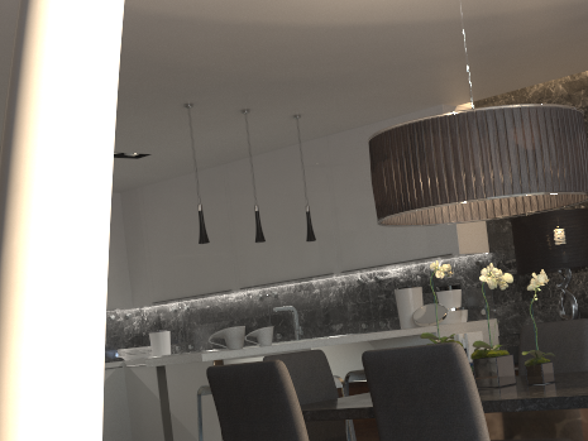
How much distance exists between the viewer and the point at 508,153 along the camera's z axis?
3.70m

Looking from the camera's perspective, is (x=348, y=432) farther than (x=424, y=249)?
No

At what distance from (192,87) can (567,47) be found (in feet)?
7.03

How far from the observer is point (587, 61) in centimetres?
675

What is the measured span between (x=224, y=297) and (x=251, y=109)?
290 centimetres

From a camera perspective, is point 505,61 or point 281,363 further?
point 505,61

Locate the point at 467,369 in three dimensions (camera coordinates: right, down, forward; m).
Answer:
(0.47, 0.41, 2.98)

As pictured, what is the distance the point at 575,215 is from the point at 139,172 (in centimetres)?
387

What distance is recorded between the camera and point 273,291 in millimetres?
9285

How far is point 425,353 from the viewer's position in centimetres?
305

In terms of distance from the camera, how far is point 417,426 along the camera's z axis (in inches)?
123

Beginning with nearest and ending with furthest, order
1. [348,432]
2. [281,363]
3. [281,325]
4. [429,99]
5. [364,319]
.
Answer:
1. [281,363]
2. [348,432]
3. [429,99]
4. [364,319]
5. [281,325]

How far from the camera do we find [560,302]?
6961mm

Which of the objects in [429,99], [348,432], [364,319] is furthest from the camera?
[364,319]

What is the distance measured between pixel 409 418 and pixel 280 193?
5.69 metres

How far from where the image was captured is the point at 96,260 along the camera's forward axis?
1.44 feet

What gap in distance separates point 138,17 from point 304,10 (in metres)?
0.74

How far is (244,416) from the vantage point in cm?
362

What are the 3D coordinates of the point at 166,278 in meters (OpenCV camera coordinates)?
(-1.10, 0.51, 9.75)

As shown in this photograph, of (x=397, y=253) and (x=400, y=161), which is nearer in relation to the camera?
(x=400, y=161)

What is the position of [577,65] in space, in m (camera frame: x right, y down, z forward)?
(1.75, -0.96, 6.83)

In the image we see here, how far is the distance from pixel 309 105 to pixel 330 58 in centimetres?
116

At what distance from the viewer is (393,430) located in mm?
3185
